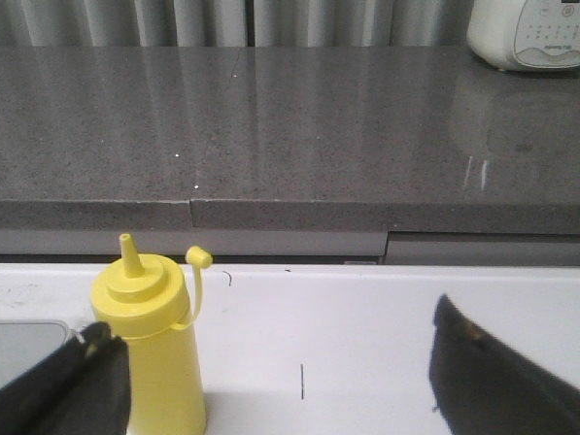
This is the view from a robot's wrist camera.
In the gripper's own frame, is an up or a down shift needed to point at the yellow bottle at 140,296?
down
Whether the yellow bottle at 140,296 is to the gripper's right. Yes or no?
no
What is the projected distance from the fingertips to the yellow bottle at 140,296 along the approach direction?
approximately 6.3 in
